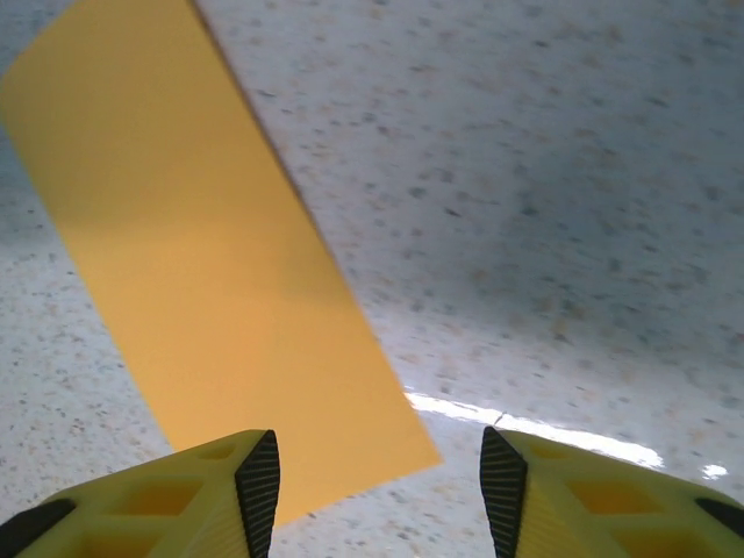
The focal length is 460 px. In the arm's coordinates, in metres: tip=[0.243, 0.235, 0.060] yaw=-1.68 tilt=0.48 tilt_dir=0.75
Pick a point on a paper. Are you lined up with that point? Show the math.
Paper: at (234, 319)
Going straight down, the gripper lands at: (441, 371)
Error right in the image ≈ -0.078 m
Error up in the image ≈ 0.011 m
Image right, in the arm's axes = (cos(yaw), sin(yaw)) = (cos(-1.68), sin(-1.68)) = (-0.109, -0.994)
Image up, in the arm's axes = (-sin(yaw), cos(yaw)) = (0.994, -0.109)
Move = error right · image right + error up · image up = -0.078 · (-0.109, -0.994) + 0.011 · (0.994, -0.109) = (0.019, 0.076) m
Target = tip + move = (0.243, 0.235) + (0.019, 0.076) = (0.262, 0.311) m
Distance to move = √(0.019² + 0.076²) = 0.078 m
Lined up (within 0.02 m)? 0.078 ≥ 0.02, so no
